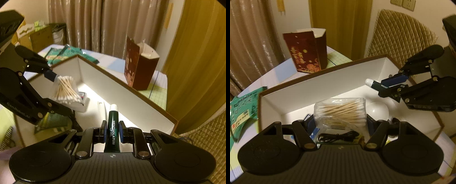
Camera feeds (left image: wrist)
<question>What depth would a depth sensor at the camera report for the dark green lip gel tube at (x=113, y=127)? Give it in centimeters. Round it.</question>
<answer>12 centimeters</answer>
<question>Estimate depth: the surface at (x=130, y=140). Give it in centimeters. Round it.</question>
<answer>9 centimeters</answer>
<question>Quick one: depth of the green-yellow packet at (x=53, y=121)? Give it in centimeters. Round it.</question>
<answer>25 centimeters</answer>
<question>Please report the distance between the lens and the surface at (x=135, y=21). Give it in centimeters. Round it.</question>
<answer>88 centimeters</answer>
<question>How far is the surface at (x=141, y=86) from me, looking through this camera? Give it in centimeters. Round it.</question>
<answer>38 centimeters</answer>
